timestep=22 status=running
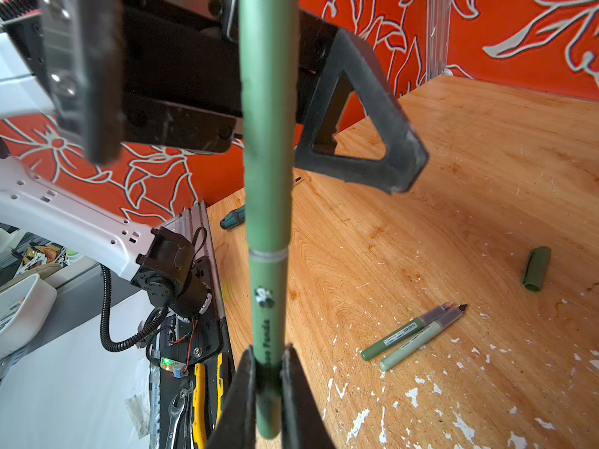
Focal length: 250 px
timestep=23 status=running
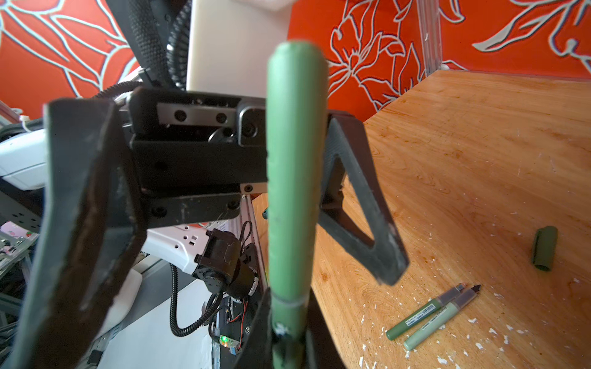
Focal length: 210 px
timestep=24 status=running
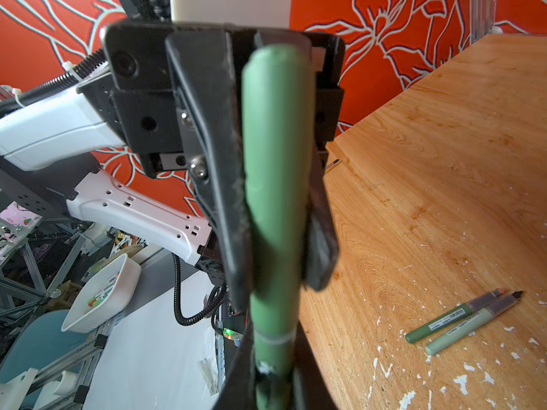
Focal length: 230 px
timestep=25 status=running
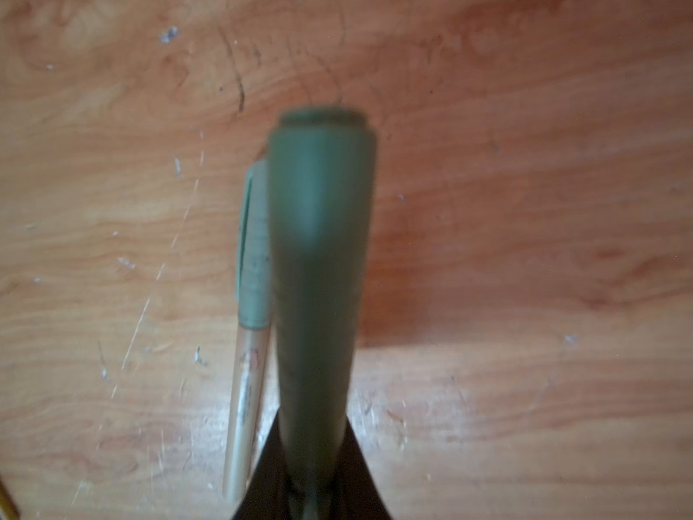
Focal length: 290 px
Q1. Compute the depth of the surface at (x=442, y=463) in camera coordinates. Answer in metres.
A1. about 0.120 m

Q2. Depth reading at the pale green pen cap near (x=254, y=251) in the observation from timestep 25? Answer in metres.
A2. about 0.103 m

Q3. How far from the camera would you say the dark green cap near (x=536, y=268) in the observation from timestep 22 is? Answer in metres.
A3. about 0.329 m

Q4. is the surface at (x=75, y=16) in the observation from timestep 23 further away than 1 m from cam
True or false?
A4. false

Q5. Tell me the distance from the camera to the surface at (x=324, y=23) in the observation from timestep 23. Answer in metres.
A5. about 0.552 m

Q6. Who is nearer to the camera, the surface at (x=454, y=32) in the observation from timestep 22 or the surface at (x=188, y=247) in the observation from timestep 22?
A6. the surface at (x=188, y=247) in the observation from timestep 22

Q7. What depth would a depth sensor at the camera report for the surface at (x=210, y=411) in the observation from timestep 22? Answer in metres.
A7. about 0.320 m

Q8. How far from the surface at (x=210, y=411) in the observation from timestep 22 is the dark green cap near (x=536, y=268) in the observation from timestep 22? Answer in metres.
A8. about 0.427 m

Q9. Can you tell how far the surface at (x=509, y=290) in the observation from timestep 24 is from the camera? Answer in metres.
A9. about 0.269 m

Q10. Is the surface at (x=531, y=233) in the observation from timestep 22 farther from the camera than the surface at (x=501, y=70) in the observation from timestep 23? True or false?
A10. false

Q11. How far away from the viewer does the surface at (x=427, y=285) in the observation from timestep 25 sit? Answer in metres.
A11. about 0.108 m

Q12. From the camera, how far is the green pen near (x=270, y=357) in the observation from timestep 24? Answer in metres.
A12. about 0.065 m

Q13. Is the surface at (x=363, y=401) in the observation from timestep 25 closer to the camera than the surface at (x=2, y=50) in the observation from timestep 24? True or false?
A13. true

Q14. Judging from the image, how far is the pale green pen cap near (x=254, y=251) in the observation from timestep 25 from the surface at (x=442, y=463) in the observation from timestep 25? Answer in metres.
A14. about 0.106 m

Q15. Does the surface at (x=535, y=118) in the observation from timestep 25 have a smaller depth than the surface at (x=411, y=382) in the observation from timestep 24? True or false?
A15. true

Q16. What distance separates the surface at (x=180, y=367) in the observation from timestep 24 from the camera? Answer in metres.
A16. about 0.450 m

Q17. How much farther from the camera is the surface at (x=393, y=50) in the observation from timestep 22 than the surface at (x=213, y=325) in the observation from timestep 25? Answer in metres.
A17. 0.556 m

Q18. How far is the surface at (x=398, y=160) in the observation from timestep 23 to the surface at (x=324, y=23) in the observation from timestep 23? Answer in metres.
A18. about 0.389 m

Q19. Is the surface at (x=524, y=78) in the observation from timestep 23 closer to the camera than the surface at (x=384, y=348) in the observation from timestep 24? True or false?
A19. false

